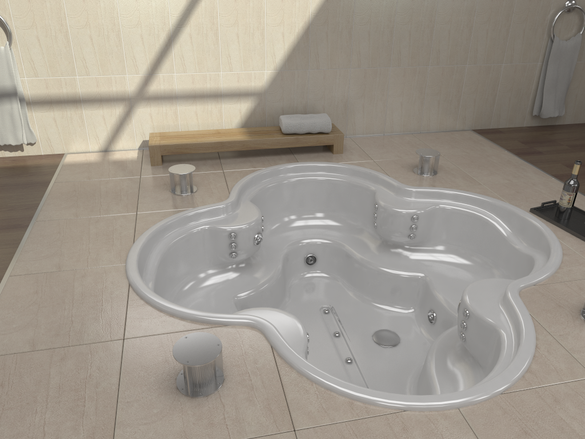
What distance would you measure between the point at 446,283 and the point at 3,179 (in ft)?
8.65

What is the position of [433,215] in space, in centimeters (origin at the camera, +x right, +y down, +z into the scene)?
(81, -2, 291)

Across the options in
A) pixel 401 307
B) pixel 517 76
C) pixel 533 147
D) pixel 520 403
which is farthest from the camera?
pixel 517 76

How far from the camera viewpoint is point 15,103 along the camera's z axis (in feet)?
10.3

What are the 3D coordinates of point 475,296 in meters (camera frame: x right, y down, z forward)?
(0.76, 0.32, 2.11)

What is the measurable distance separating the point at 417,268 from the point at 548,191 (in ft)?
2.92

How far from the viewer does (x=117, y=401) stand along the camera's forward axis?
1.53 metres

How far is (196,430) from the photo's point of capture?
144 centimetres

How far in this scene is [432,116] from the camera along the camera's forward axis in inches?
153

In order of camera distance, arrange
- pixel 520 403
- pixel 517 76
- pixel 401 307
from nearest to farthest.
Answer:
pixel 520 403 < pixel 401 307 < pixel 517 76

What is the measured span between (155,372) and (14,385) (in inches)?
16.9

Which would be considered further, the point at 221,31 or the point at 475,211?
the point at 221,31

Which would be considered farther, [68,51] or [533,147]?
[533,147]

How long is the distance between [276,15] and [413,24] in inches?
38.5

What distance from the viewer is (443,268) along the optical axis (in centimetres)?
294

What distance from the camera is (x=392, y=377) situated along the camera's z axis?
2.50 m

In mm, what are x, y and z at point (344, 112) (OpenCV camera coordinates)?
(379, -785, 3715)

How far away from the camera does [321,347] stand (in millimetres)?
2689

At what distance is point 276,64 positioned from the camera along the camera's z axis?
3.45 meters

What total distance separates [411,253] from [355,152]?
87 cm

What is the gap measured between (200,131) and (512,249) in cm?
208

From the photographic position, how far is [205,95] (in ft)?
11.3

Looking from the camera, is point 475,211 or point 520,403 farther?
point 475,211
